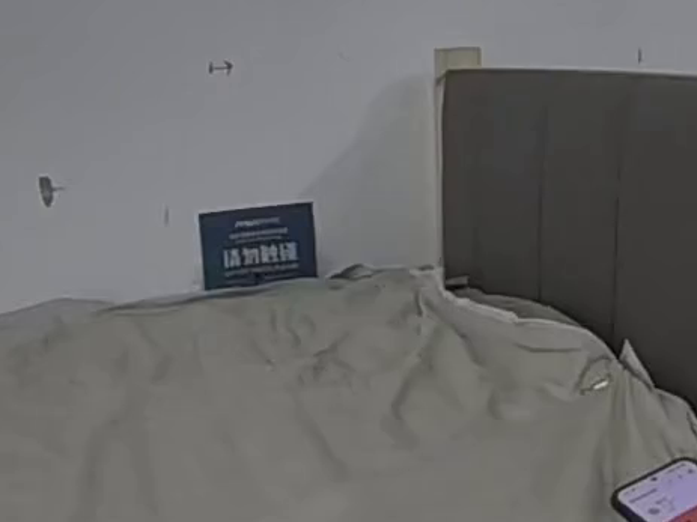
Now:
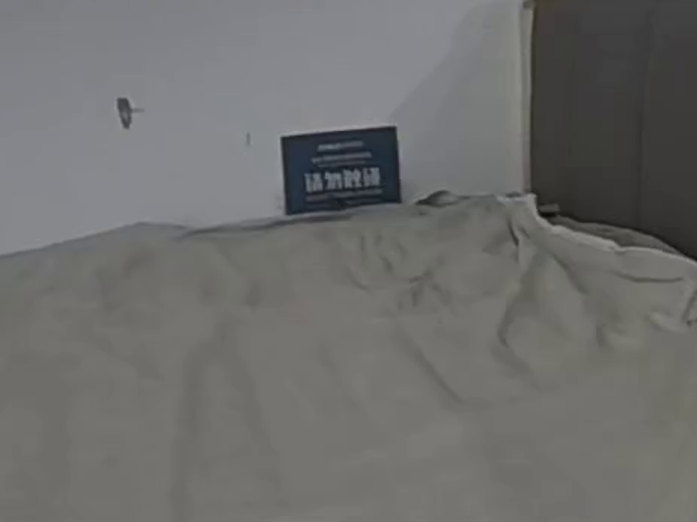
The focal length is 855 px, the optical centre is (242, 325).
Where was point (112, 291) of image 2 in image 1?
[27, 366]
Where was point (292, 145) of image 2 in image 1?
[210, 221]
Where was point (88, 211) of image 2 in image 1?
[11, 286]
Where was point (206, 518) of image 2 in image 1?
out of view
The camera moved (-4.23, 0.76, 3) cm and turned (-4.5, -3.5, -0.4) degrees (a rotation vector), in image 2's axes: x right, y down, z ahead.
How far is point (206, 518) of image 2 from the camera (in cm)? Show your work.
Same point in image 1: out of view, so can't triangulate
Estimated depth ≈ 54.2 cm
